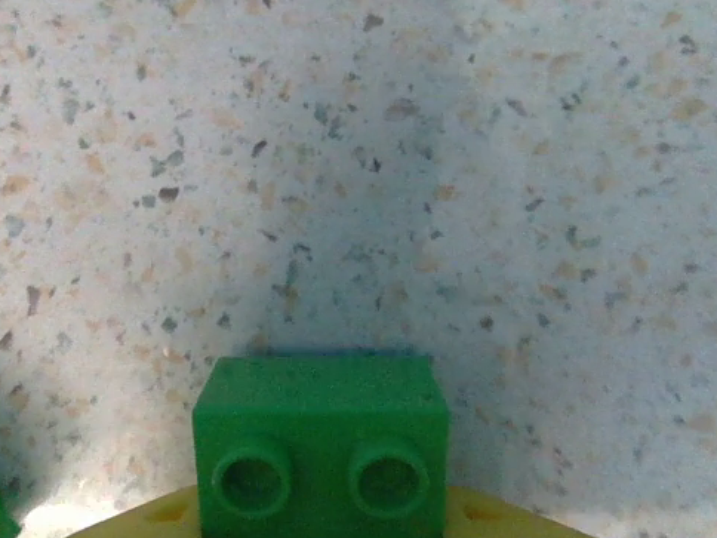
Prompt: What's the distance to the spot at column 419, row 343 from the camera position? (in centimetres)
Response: 9.1 cm

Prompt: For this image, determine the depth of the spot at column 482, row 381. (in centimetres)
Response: 9.2 cm

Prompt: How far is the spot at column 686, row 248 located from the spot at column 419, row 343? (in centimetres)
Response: 4.2 cm

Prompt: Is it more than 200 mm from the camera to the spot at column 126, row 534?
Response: no

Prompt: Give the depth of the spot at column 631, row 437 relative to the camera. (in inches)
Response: 3.8 in

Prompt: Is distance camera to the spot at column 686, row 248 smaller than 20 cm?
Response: yes

